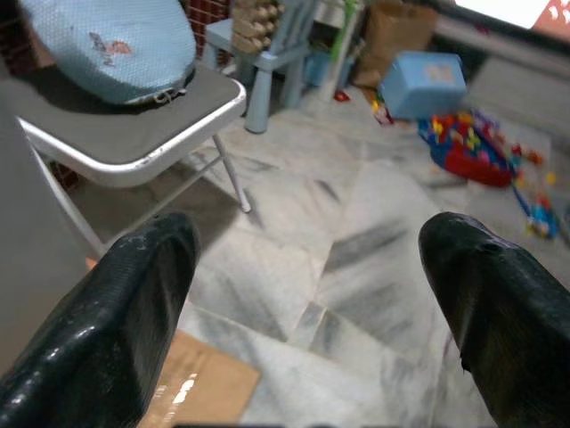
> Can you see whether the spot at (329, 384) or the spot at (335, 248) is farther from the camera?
spot at (335, 248)
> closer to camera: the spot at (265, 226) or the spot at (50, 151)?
spot at (50, 151)
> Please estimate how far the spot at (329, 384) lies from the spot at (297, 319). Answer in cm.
16.1
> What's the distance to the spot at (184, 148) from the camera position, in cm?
62.6
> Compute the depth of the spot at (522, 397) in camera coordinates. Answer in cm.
6.4
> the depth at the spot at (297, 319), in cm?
87.6
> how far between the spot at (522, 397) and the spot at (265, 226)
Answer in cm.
98.5
